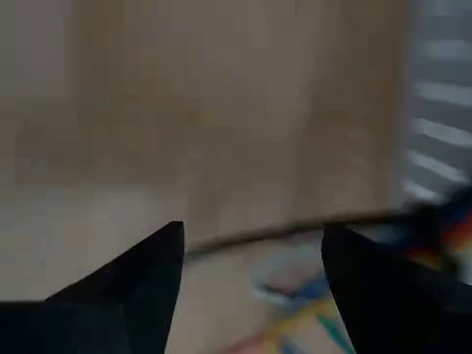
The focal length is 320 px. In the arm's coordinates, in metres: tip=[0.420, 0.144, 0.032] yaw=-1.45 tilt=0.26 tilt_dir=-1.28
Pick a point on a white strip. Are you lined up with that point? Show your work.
White strip: pixel (421, 160)
Spot straight below the gripper: (224, 190)
Offset right in the image ≈ 0.113 m
Offset up in the image ≈ 0.006 m
Image right, in the arm's axes = (cos(yaw), sin(yaw)) = (cos(-1.45), sin(-1.45)) = (0.121, -0.993)
Image up, in the arm's axes = (-sin(yaw), cos(yaw)) = (0.993, 0.121)
Move = offset right × image right + offset up × image up = 0.113 × (0.121, -0.993) + 0.006 × (0.993, 0.121) = (0.020, -0.111) m
Target = tip + move = (0.420, 0.144) + (0.020, -0.111) = (0.440, 0.033) m
Length of the move = √(0.020² + (-0.111)²) = 0.113 m
Lined up (within 0.02 m)? 0.113 ≥ 0.02, so no
